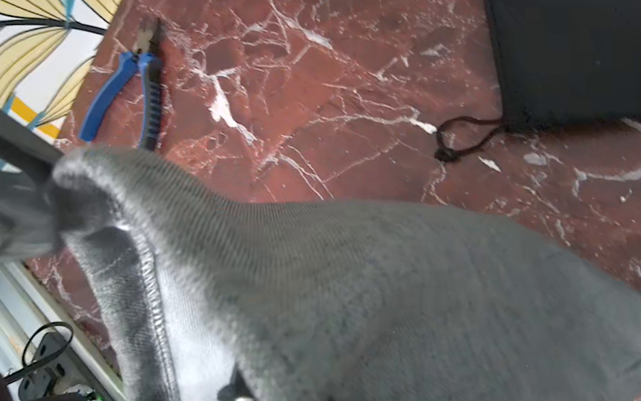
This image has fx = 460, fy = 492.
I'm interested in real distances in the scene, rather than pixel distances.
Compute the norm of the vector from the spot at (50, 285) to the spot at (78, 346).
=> Looks like 87mm.
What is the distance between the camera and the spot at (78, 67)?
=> It's 596mm away.
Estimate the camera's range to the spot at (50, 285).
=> It's 504mm away.
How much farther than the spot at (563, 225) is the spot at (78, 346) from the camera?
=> Something like 162mm.
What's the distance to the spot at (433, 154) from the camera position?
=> Maybe 339mm.
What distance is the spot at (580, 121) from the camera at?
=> About 291mm from the camera.
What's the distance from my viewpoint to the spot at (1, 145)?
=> 117mm, roughly.
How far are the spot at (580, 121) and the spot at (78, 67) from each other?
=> Roughly 593mm in a straight line.
